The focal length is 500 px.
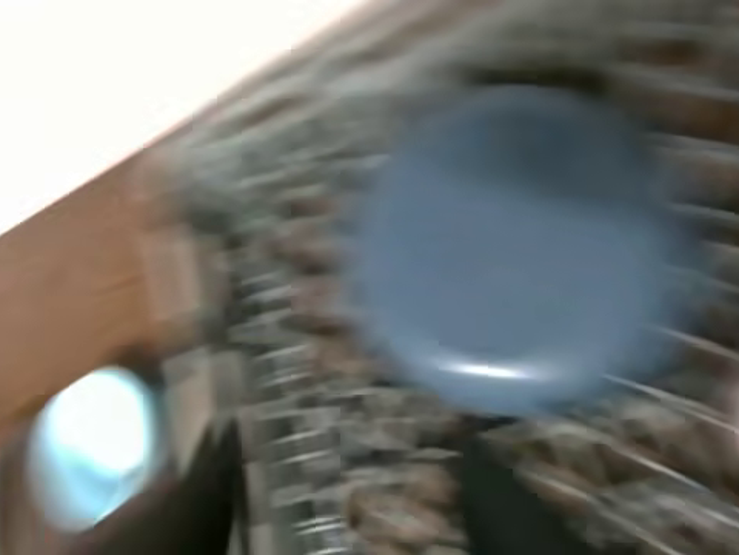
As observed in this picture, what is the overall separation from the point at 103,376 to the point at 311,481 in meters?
0.239

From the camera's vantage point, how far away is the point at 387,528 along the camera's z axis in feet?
1.158

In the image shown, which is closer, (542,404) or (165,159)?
(542,404)

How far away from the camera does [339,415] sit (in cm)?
37.8

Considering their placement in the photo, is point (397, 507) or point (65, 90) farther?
point (65, 90)

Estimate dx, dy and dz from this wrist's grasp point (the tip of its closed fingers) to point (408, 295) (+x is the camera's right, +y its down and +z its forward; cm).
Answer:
(2.8, -2.4, 18.9)

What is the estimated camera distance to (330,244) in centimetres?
40.2

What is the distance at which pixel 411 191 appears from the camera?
11.27 inches

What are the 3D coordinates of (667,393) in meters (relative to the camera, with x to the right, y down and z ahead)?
(0.176, 0.069, 0.307)

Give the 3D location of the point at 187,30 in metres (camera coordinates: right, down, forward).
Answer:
(-0.149, -0.202, 0.396)

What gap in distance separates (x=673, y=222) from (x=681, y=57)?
15.6 cm

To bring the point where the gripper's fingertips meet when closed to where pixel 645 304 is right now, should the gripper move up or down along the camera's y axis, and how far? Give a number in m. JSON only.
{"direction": "up", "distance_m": 0.022}

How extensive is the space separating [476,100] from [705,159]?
0.156m

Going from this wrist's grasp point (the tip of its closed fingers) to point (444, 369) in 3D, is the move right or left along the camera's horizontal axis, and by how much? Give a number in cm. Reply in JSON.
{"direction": "right", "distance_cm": 4.7}

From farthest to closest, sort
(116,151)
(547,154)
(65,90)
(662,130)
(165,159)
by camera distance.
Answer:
(116,151) → (65,90) → (165,159) → (662,130) → (547,154)

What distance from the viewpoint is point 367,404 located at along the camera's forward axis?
14.62 inches

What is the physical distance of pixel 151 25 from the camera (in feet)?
1.255

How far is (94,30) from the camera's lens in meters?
0.372

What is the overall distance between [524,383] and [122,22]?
0.387 meters

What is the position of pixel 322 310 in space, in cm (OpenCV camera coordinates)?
(-3.8, 2.7, 39.9)

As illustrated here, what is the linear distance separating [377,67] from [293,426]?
0.275m

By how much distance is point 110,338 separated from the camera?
504 mm

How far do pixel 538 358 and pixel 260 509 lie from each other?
8.06 inches

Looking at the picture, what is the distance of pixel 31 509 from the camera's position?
19.61 inches

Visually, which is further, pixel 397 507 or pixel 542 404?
pixel 397 507

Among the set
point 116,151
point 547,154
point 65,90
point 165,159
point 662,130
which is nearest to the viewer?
point 547,154

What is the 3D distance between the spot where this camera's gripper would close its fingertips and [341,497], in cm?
30.1
